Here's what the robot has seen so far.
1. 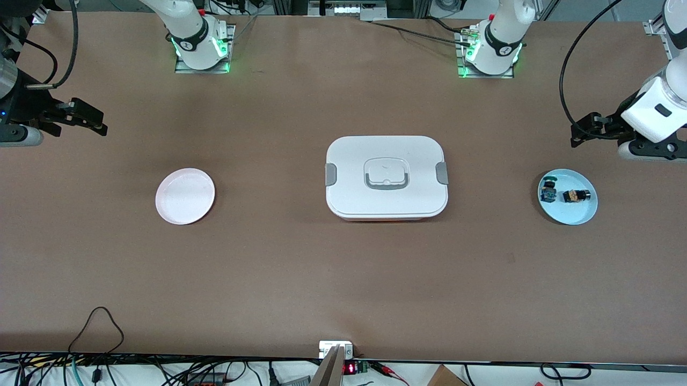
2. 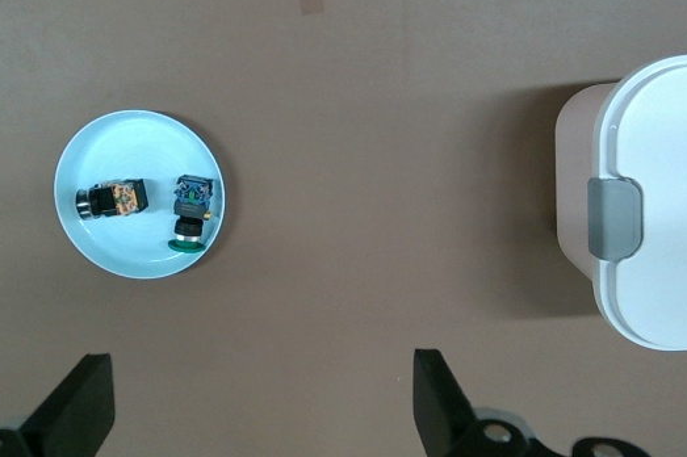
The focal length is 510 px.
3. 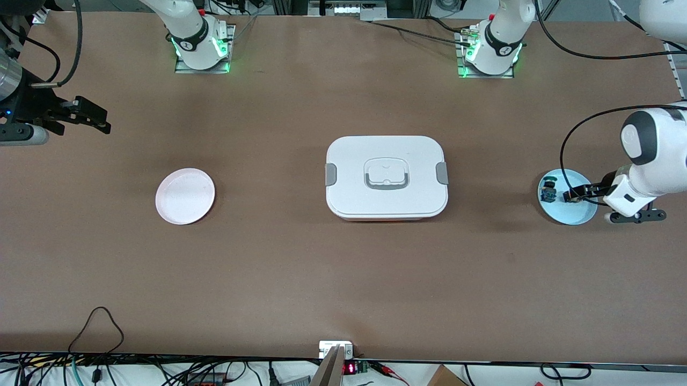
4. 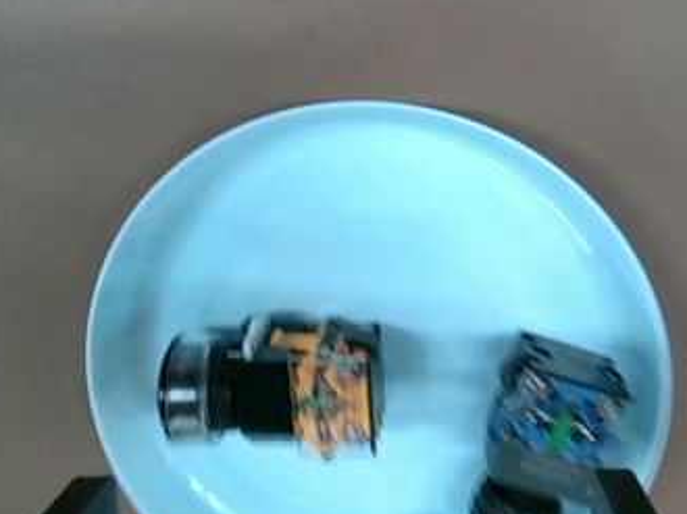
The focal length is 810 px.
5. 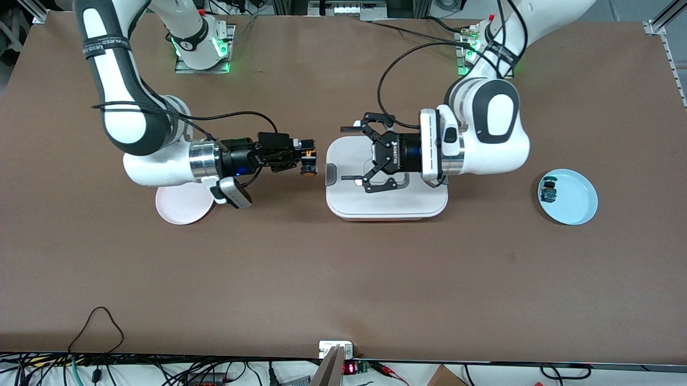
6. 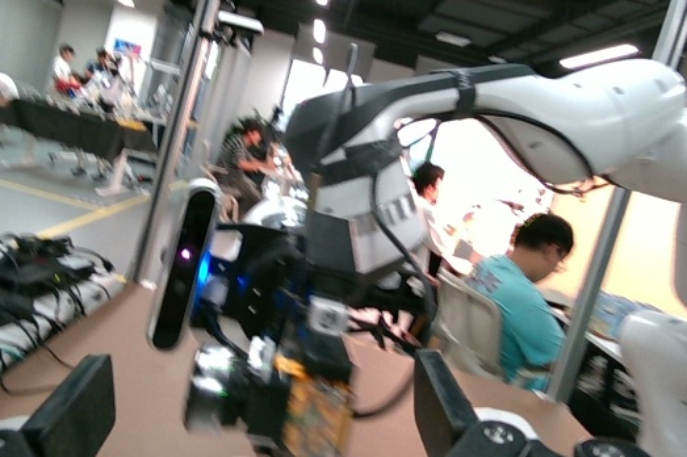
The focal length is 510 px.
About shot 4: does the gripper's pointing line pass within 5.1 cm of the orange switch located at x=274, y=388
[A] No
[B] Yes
[B]
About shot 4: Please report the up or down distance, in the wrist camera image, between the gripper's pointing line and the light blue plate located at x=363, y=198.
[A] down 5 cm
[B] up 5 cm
[B]
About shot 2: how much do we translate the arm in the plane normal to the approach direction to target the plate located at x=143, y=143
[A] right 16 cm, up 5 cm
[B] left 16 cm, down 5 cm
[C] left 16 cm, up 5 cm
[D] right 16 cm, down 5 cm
[C]
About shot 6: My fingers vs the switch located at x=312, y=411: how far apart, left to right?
right 2 cm
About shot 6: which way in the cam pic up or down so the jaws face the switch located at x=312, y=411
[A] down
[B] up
[A]
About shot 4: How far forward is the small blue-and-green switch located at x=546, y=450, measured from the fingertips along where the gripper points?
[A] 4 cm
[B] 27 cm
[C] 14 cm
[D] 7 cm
[D]
